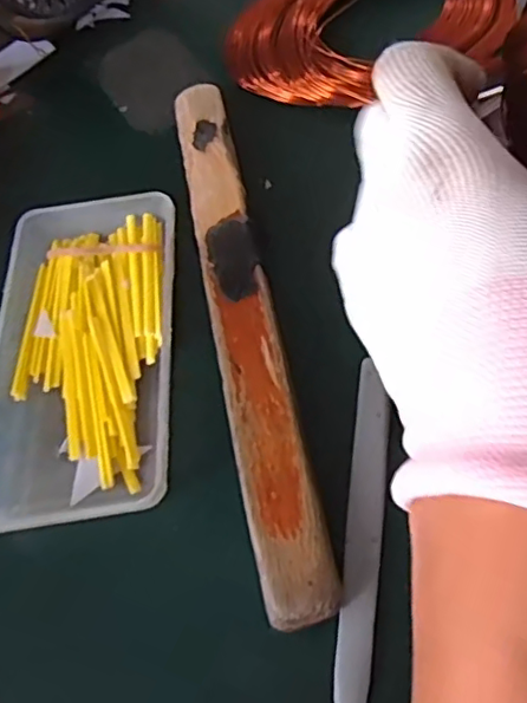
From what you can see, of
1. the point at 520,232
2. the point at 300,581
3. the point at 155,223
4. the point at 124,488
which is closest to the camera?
the point at 520,232

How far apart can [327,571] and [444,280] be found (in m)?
0.12

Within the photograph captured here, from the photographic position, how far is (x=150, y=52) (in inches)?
16.57

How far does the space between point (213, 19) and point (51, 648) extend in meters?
0.35

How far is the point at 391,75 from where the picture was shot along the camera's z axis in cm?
19.4

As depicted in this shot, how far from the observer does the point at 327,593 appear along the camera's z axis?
0.825 ft

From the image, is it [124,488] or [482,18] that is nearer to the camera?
[124,488]

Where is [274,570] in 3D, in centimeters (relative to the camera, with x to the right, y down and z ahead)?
(0.6, 7.7, 25.8)

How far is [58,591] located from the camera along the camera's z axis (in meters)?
0.30

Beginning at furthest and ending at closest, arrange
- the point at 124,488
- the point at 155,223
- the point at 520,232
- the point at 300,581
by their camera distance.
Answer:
the point at 155,223, the point at 124,488, the point at 300,581, the point at 520,232

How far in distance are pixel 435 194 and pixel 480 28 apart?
0.863 ft

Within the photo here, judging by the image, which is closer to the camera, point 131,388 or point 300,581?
point 300,581

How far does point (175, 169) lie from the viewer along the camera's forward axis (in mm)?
353

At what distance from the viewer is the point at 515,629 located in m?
0.15

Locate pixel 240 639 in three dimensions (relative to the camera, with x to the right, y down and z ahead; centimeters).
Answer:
(-0.6, 10.9, 28.4)

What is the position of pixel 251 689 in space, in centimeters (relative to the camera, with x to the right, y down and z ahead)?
(-0.2, 12.1, 27.2)

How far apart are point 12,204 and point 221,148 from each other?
12.1 centimetres

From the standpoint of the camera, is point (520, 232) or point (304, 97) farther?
point (304, 97)

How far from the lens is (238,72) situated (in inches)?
15.32

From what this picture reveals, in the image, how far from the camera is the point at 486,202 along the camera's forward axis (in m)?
0.17

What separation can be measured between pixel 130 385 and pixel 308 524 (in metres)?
0.10

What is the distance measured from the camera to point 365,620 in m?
0.26

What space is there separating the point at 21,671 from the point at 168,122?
26.8 centimetres
